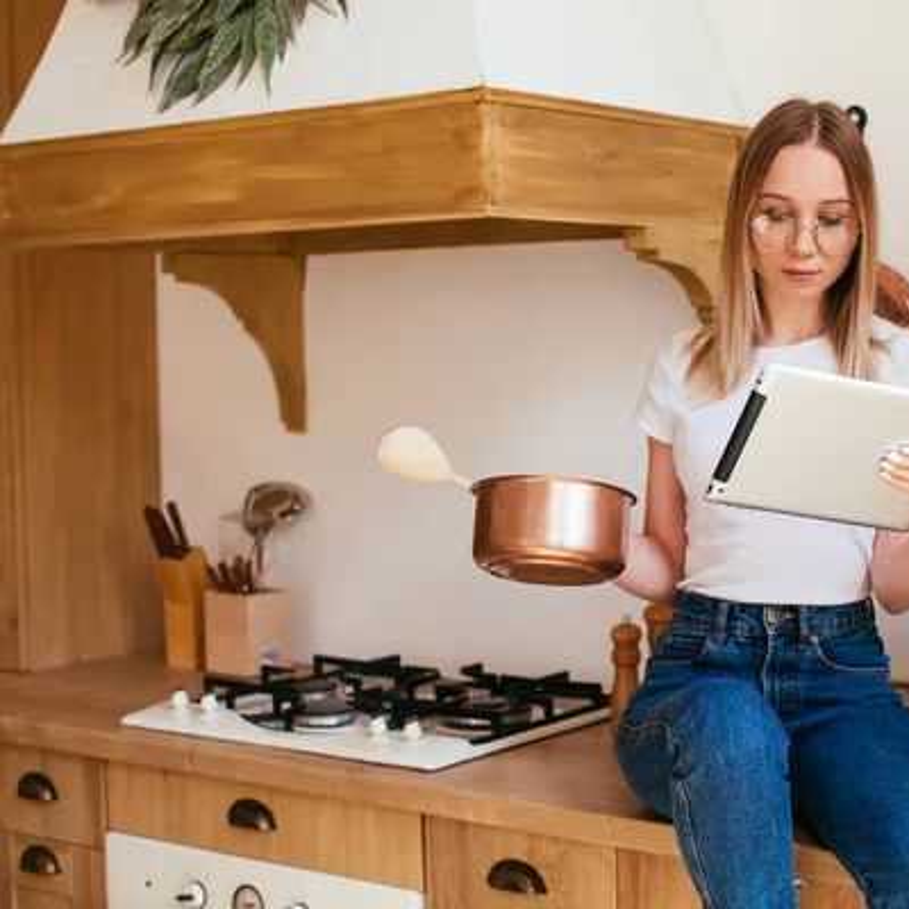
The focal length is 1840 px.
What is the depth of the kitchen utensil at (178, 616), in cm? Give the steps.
Edge pixels: (190, 548), (196, 671)
Actual size: about 20.8 cm
Apparent size = sqrt((196 - 190)^2 + (671 - 548)^2) = 123 px
Distance = focal length * actual size / apparent size = 1840 * 20.8 / 123 = 311.2 cm
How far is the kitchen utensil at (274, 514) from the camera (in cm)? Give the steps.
Edge pixels: (307, 492), (254, 571)
Actual size: about 16.2 cm
Apparent size = sqrt((307 - 254)^2 + (571 - 492)^2) = 95 px
Distance = focal length * actual size / apparent size = 1840 * 16.2 / 95 = 313.8 cm
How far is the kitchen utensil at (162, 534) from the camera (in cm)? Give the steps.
Edge pixels: (157, 505), (173, 559)
Actual size: about 9.6 cm
Apparent size = sqrt((173 - 157)^2 + (559 - 505)^2) = 56 px
Distance = focal length * actual size / apparent size = 1840 * 9.6 / 56 = 315.4 cm
